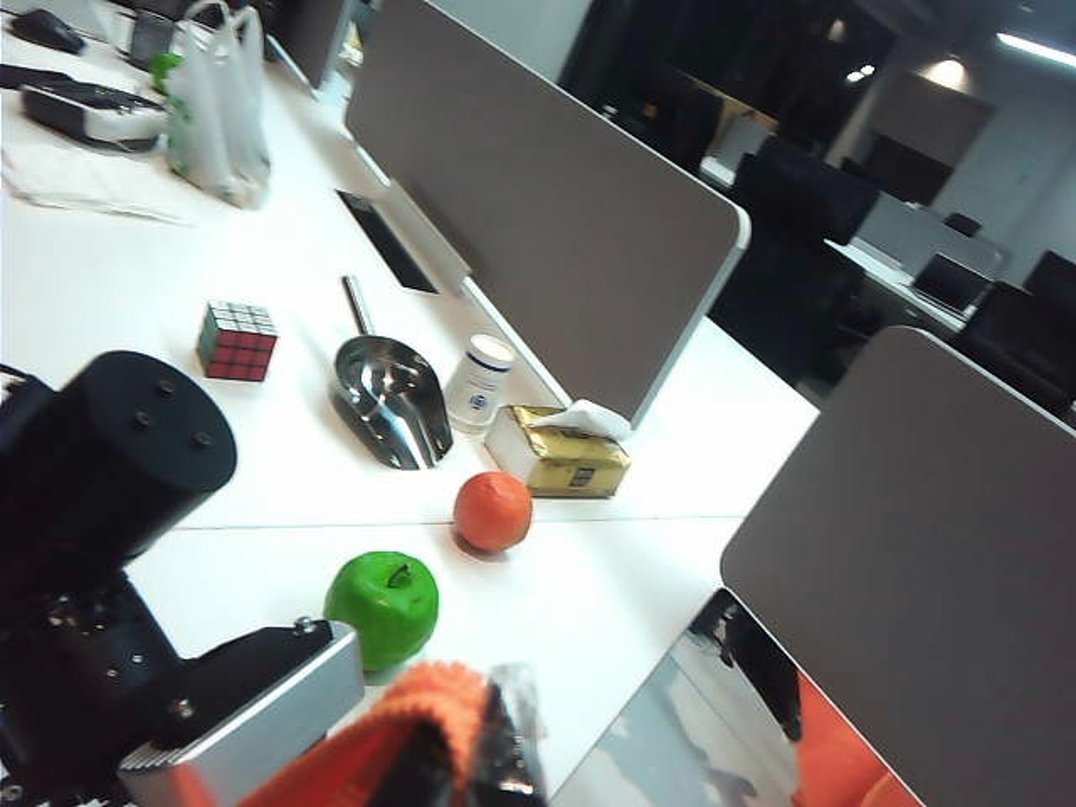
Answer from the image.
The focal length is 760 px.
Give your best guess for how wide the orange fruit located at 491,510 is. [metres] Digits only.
0.072
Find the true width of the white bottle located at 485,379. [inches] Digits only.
2.2
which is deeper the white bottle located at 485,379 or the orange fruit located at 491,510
white bottle
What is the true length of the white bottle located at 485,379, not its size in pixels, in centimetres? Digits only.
11.7
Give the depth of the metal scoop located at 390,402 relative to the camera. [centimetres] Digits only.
81.1
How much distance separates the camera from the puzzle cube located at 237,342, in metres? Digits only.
0.752
